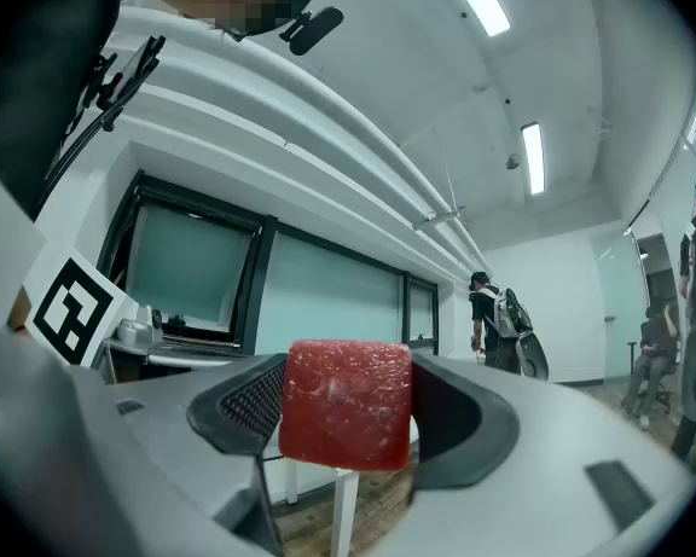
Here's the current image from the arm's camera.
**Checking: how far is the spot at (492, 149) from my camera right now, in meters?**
approximately 1.782 m

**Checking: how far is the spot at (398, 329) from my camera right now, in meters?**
approximately 2.124 m

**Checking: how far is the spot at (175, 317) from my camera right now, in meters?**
approximately 0.827 m

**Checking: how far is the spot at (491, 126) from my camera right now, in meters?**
approximately 1.487 m

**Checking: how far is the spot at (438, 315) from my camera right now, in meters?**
approximately 2.709 m

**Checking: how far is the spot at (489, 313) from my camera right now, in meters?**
approximately 1.438 m

